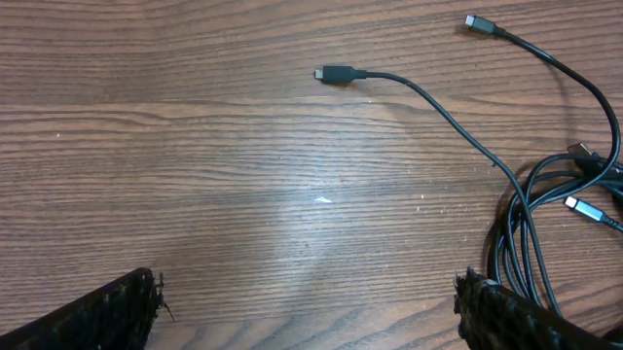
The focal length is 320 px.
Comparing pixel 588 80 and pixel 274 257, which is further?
pixel 588 80

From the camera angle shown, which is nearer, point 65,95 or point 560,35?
point 65,95

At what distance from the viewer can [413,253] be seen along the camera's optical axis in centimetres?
24.5

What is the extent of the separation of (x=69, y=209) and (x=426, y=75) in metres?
0.29

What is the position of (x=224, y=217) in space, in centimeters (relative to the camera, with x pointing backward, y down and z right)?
(-23.0, 3.0, -6.4)

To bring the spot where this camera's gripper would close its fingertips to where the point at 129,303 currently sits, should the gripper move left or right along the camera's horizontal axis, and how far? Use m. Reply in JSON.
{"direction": "left", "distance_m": 0.047}

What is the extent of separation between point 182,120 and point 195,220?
0.249 ft

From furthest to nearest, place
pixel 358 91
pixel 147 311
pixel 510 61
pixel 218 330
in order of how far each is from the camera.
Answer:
pixel 510 61, pixel 358 91, pixel 218 330, pixel 147 311

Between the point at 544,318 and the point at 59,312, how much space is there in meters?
0.10

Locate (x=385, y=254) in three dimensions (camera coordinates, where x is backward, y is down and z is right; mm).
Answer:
(-242, 60, 56)

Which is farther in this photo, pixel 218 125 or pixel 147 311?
pixel 218 125

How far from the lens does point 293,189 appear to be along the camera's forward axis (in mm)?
240

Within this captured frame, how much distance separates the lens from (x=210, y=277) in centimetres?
22.2

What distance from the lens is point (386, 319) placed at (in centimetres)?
23.4

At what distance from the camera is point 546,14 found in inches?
11.88

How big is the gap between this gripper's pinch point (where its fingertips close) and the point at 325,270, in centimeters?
14.4

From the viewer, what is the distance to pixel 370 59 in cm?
26.7

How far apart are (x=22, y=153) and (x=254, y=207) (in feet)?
0.54

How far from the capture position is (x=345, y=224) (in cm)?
24.1

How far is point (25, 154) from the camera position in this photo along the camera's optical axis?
218 millimetres

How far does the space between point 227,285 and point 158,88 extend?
15.5 centimetres

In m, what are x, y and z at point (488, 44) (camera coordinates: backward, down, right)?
(-0.287, -0.120, 0.160)

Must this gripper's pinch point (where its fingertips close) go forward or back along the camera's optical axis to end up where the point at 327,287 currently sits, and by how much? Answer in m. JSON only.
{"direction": "forward", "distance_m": 0.137}

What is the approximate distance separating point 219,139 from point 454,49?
0.717 ft

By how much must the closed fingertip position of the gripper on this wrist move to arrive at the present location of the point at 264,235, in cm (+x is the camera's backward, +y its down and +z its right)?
(-13.6, 1.0, -3.4)

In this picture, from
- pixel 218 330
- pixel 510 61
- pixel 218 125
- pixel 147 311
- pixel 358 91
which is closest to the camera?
pixel 147 311

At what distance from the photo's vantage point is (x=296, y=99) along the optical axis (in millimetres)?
252
